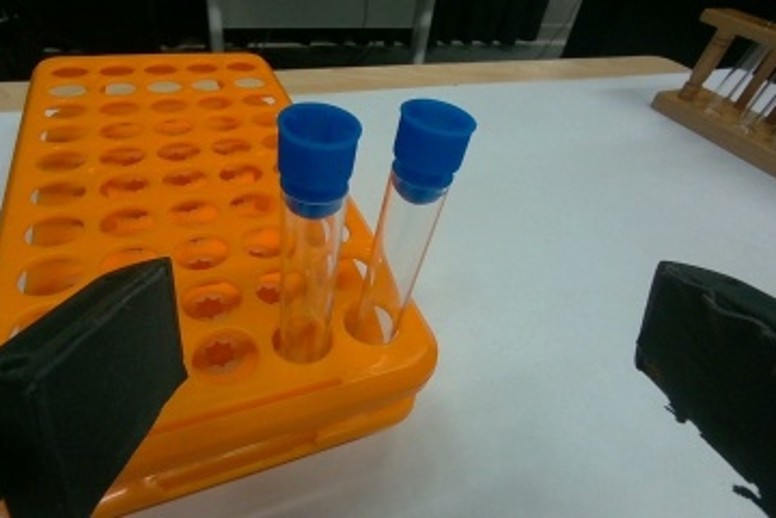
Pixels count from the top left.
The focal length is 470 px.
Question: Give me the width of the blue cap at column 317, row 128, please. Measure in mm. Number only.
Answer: 15

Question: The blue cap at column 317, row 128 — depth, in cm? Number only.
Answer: 9.3

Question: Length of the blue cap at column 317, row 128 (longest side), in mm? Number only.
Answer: 23

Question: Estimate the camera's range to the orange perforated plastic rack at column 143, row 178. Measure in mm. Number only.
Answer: 189

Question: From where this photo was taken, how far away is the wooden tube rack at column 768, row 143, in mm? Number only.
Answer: 371

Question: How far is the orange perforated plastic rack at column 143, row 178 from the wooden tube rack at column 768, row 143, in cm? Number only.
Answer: 45.5

